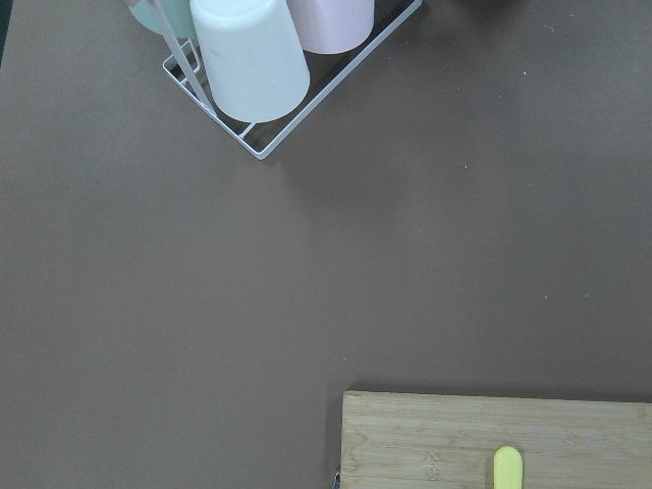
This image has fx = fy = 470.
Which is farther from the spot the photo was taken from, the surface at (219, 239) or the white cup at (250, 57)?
The surface at (219, 239)
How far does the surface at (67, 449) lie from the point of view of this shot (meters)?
Approximately 0.393 m
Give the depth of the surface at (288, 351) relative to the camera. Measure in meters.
Approximately 0.405 m
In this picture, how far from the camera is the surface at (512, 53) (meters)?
Approximately 0.455 m
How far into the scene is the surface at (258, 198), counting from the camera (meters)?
Approximately 0.432 m
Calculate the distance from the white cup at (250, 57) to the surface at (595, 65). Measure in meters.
Approximately 0.343 m
